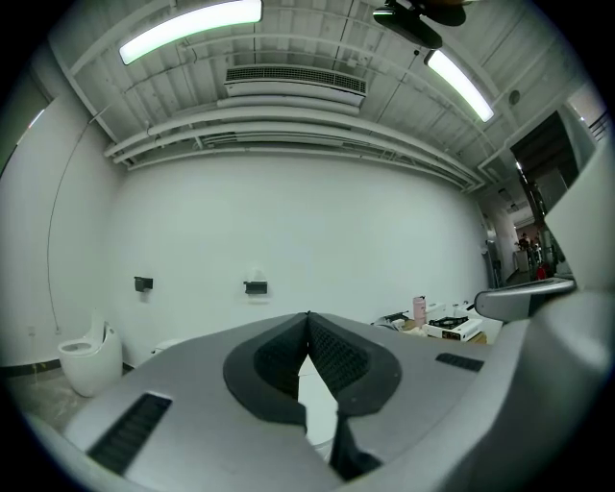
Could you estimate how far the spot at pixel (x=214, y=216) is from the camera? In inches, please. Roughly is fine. 48 inches.
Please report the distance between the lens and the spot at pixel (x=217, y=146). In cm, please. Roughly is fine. 138 centimetres.
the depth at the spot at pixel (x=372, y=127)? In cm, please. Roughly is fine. 121 centimetres.
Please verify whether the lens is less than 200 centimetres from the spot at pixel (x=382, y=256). Yes.
